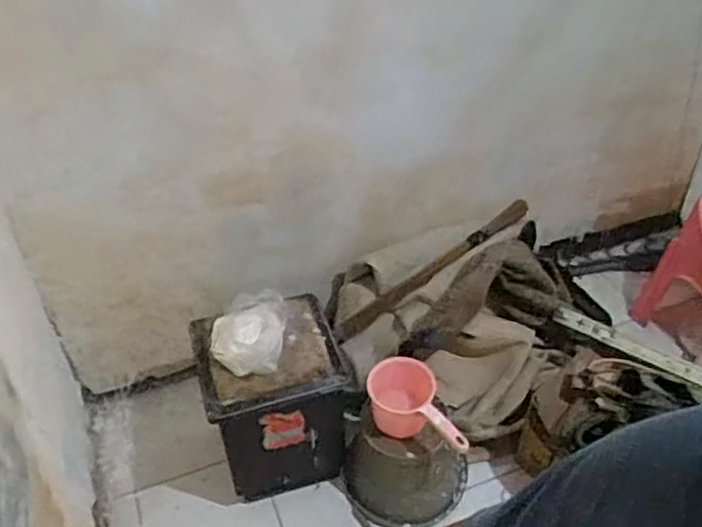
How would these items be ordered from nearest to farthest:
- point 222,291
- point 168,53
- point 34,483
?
point 34,483 → point 168,53 → point 222,291

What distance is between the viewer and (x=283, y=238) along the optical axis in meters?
1.721

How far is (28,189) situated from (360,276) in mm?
770

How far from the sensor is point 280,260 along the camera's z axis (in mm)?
1743

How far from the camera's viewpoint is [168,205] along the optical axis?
1.547 metres

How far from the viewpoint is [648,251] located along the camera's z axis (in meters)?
2.112

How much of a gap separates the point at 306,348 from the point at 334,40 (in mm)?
615

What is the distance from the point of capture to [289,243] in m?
1.733

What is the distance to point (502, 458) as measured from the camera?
1.589 metres

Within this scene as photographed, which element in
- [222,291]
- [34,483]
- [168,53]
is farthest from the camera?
[222,291]

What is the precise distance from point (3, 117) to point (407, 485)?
1073 mm

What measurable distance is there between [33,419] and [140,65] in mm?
686

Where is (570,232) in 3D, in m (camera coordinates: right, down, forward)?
(0.655, -0.092, 2.062)

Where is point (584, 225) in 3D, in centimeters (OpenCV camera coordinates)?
(69.5, -11.5, 206.0)

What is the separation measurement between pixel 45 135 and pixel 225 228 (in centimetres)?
45.6

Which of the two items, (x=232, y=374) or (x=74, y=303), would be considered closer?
(x=232, y=374)

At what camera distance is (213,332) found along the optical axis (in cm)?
139.4

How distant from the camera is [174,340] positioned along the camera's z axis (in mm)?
1725

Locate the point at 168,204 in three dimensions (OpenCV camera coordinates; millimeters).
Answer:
(-411, -134, 1547)

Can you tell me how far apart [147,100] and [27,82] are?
0.222 meters

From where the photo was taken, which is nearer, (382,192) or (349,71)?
(349,71)

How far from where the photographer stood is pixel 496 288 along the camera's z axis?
5.066ft

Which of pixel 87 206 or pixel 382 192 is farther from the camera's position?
pixel 382 192
